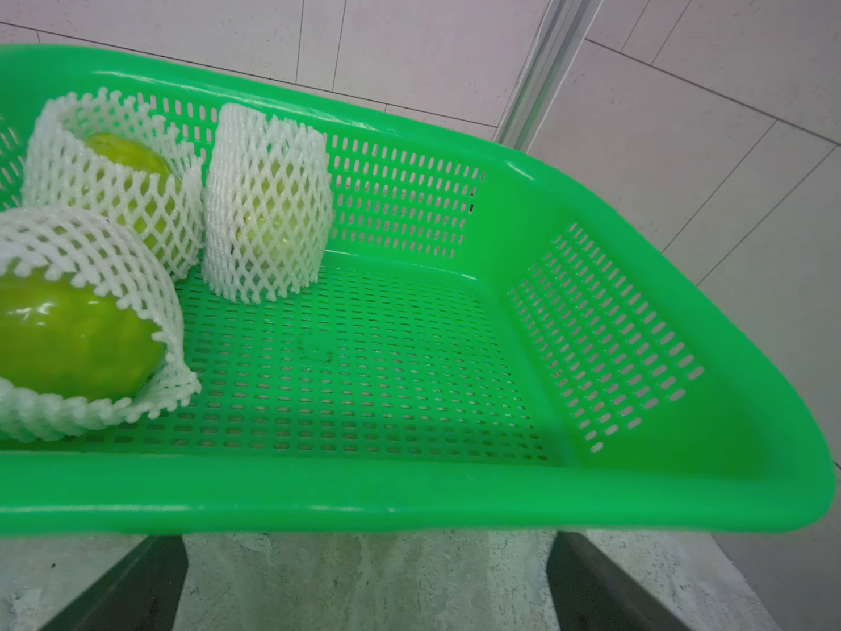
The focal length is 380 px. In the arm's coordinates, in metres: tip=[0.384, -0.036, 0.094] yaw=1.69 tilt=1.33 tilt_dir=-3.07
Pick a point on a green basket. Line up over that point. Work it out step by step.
Green basket: pixel (500, 374)
Where the gripper would land: (366, 548)
Gap right in the picture ≈ 0.104 m
Gap up in the picture ≈ 0.136 m
Picture right, in the arm's axes = (cos(yaw), sin(yaw)) = (cos(1.69), sin(1.69)) = (-0.119, 0.993)
Picture up, in the arm's axes = (-sin(yaw), cos(yaw)) = (-0.993, -0.119)
Move = gap right × picture right + gap up × picture up = 0.104 × (-0.119, 0.993) + 0.136 × (-0.993, -0.119) = (-0.147, 0.087) m
New position = tip + move = (0.384, -0.036) + (-0.147, 0.087) = (0.237, 0.051) m
Distance to move = √((-0.147)² + 0.087²) = 0.171 m
Lined up before moving (within 0.02 m)? 0.171 ≥ 0.02, so no
